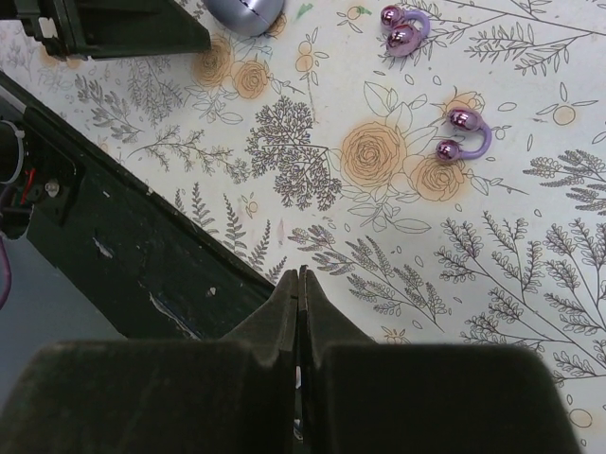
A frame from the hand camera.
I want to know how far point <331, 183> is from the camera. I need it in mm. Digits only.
237
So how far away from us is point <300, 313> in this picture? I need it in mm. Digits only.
99
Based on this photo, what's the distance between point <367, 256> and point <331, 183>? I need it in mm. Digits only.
51
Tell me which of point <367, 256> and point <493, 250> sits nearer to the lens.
point <493, 250>
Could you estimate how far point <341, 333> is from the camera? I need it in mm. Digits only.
84
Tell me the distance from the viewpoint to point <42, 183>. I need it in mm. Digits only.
377
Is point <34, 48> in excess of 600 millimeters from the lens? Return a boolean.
false
